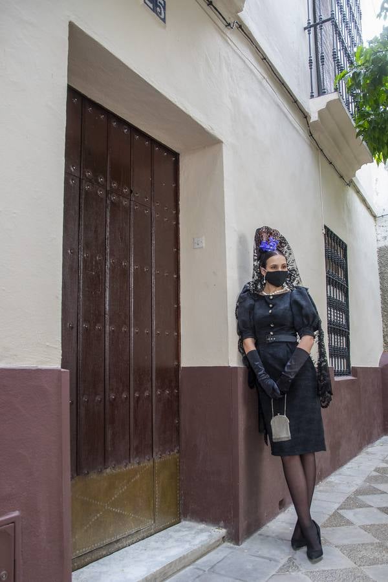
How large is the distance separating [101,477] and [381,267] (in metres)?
7.56

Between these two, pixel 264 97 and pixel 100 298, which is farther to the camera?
pixel 264 97

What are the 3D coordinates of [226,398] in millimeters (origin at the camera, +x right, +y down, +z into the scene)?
(205, 686, 3266)

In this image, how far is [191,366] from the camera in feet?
11.2

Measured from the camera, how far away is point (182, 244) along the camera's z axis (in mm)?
3566

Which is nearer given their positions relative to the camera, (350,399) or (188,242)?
(188,242)

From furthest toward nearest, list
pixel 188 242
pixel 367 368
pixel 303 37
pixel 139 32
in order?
1. pixel 367 368
2. pixel 303 37
3. pixel 188 242
4. pixel 139 32

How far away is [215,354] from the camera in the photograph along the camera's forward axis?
11.0ft

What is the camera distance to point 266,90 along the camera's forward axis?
4.37 meters

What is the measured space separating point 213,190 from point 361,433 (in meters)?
4.42

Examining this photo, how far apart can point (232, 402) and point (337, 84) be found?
15.5ft

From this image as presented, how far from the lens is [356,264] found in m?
7.41

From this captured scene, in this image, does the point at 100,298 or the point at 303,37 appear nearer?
the point at 100,298

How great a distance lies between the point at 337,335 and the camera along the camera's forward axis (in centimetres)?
616

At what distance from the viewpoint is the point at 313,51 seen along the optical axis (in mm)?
5844

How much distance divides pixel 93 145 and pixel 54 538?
2009 mm

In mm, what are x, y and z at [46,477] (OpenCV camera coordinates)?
(-543, 685, 1871)

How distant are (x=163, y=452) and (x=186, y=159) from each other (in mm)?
2010

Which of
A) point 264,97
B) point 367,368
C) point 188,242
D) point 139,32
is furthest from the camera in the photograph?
point 367,368

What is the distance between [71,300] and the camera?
8.61ft

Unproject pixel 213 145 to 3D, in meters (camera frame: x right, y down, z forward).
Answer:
(0.14, -1.01, 3.55)

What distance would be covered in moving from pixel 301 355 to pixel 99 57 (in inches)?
77.9

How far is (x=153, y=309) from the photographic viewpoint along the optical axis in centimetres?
324
